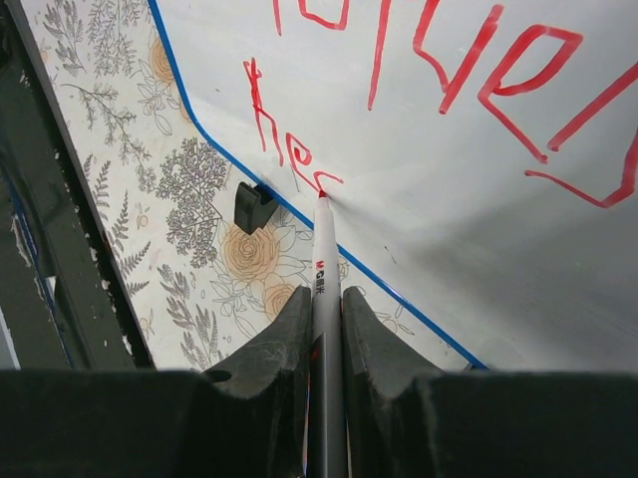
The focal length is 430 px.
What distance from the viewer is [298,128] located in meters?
0.17

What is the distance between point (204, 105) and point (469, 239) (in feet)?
0.50

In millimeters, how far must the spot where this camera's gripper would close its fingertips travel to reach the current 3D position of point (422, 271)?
47

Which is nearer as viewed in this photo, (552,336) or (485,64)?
(485,64)

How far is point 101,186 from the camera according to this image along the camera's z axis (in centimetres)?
32.5

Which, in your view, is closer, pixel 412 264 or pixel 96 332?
pixel 412 264

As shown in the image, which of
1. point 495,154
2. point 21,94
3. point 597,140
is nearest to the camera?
point 597,140

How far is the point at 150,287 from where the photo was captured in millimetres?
304

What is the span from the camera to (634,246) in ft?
0.31

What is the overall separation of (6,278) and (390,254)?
34.9 cm

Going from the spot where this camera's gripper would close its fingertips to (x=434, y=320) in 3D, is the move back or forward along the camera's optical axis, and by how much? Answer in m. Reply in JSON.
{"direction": "forward", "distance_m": 0.046}

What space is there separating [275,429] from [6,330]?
16.17 inches

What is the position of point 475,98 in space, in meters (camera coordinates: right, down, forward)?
(0.037, -0.033, 0.101)

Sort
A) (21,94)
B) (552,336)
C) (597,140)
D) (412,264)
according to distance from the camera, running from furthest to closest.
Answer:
(21,94)
(412,264)
(552,336)
(597,140)

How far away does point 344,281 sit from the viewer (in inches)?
9.51

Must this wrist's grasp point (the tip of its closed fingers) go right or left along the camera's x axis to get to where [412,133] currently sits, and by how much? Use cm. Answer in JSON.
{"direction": "right", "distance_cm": 2.4}

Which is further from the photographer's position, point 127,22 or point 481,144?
point 127,22

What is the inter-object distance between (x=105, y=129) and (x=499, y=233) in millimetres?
301

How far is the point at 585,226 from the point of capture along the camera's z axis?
0.10 m

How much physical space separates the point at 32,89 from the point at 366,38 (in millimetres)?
354

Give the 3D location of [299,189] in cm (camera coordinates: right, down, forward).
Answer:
(-0.9, -2.4, 20.7)

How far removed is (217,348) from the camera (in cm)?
28.0

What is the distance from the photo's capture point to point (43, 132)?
1.152ft

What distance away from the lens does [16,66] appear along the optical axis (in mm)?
366

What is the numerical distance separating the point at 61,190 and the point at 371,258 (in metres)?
0.27

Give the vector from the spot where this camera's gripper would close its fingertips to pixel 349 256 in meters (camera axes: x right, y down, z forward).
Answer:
(0.012, -0.011, 0.068)

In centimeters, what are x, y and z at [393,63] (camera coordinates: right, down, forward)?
(1.9, -4.6, 11.2)
